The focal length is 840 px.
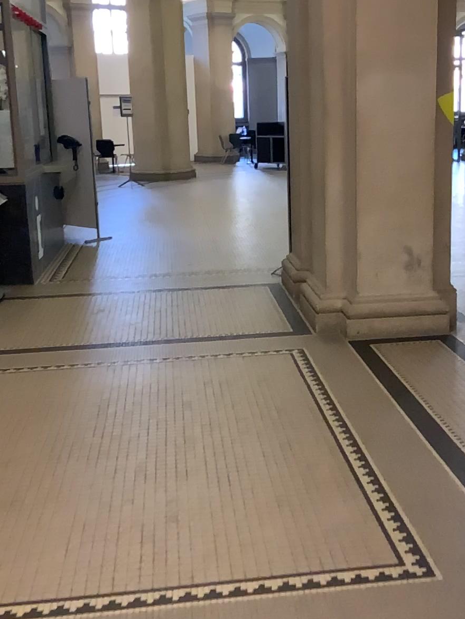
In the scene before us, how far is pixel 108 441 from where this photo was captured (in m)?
4.04

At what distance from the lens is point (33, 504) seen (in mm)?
3439

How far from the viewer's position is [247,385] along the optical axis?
4.70m

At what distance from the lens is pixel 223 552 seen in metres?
3.01

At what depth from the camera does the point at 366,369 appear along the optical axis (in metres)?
4.91

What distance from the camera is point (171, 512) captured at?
332cm

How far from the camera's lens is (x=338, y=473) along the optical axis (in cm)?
359
